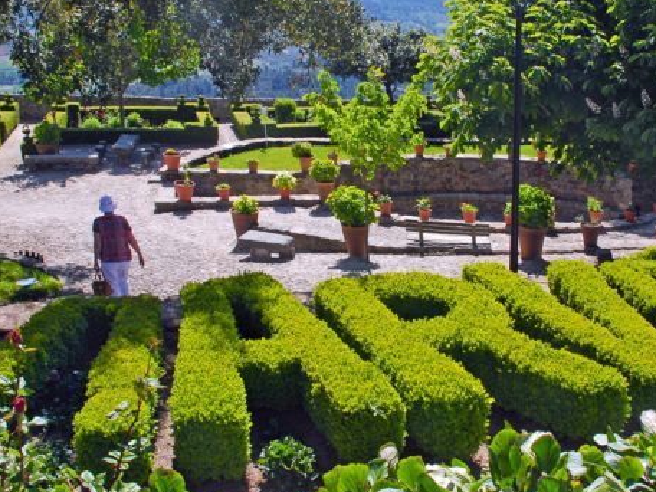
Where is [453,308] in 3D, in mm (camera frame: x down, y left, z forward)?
(686, -1381, 9138)

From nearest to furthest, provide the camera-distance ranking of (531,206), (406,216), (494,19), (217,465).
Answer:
(217,465) < (494,19) < (531,206) < (406,216)

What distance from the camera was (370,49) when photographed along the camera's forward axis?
128ft

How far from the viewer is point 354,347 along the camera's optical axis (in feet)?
27.8

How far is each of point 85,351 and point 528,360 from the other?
4697 mm

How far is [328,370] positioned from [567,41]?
686 centimetres

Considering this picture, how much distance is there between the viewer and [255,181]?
2406 centimetres

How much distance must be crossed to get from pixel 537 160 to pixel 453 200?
8.93 feet

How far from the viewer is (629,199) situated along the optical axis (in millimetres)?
23016

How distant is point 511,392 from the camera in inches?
312

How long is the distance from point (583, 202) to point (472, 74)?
1272 cm

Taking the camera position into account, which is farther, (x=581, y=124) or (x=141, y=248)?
(x=141, y=248)

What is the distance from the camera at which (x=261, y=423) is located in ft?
26.3

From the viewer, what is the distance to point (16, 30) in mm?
13486

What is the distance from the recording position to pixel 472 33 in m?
12.5

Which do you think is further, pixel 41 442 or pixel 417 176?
pixel 417 176

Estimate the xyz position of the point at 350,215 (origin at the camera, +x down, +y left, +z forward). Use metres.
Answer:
(-0.58, -0.42, 15.74)

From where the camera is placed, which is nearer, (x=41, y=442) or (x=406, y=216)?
(x=41, y=442)

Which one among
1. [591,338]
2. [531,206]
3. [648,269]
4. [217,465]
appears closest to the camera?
[217,465]

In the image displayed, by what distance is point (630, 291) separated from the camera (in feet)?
31.4

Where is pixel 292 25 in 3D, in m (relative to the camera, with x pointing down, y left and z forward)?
(-3.76, 0.60, 14.20)

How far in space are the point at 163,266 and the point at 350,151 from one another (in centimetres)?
717

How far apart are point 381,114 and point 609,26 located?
9.77 metres
